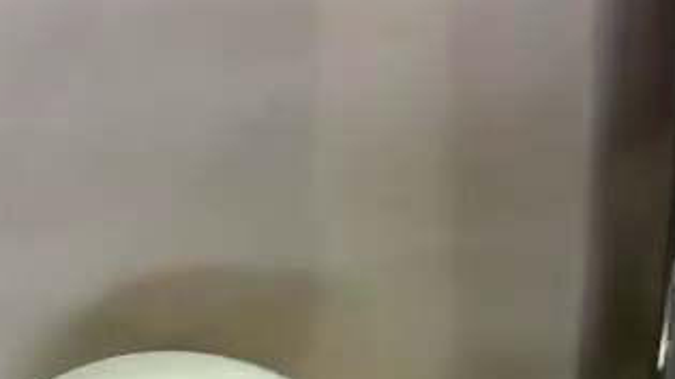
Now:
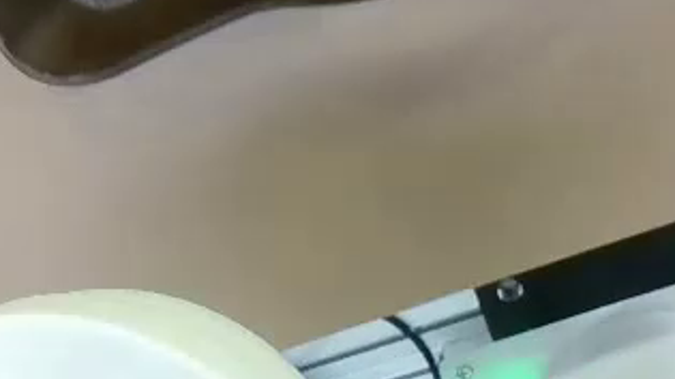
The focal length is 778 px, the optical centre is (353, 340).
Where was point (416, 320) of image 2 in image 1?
out of view
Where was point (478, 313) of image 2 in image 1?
out of view
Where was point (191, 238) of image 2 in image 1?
out of view
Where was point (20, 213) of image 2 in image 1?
out of view
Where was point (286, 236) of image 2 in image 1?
out of view
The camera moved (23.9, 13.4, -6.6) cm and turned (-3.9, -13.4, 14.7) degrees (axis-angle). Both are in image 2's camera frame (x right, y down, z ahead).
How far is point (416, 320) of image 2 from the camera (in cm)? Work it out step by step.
Same point in image 1: out of view, so can't triangulate
Depth: about 47.0 cm
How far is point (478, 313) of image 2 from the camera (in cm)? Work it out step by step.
Same point in image 1: out of view, so can't triangulate
Depth: about 45.8 cm
